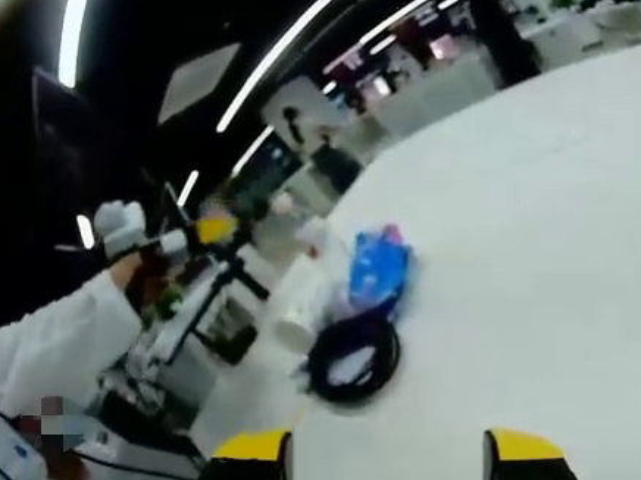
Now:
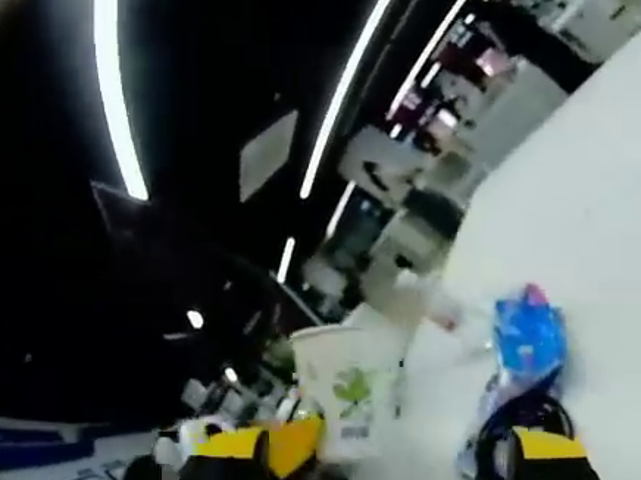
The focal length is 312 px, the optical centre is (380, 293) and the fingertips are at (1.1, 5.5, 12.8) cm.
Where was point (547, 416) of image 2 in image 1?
[380, 339]
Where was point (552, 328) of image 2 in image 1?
[399, 263]
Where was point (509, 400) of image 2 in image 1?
[343, 319]
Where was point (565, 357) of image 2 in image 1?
[404, 288]
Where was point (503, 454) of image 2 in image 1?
[340, 371]
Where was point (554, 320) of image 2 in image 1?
[403, 257]
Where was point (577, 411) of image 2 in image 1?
[409, 336]
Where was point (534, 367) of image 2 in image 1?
[372, 294]
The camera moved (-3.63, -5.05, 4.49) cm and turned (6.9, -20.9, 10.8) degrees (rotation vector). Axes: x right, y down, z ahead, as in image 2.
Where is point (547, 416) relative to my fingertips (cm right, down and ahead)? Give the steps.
Match in image 1: (380, 339)
Lens distortion: too large to triangulate
Depth: about 26.2 cm
Right of the camera: about 16.7 cm
Down from the camera: about 12.3 cm
Offset = (right, down, depth) - fingertips = (16.7, 12.3, 26.2) - (1.1, 5.5, 12.8) = (15.6, 6.8, 13.4) cm
If I closed now, would that point be between the fingertips? no
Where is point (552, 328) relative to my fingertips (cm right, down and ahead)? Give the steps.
Match in image 1: (399, 263)
Lens distortion: too large to triangulate
Depth: about 31.1 cm
Right of the camera: about 19.3 cm
Down from the camera: about 3.9 cm
Offset = (right, down, depth) - fingertips = (19.3, 3.9, 31.1) - (1.1, 5.5, 12.8) = (18.2, -1.6, 18.3) cm
If I closed now, would that point be between the fingertips? no
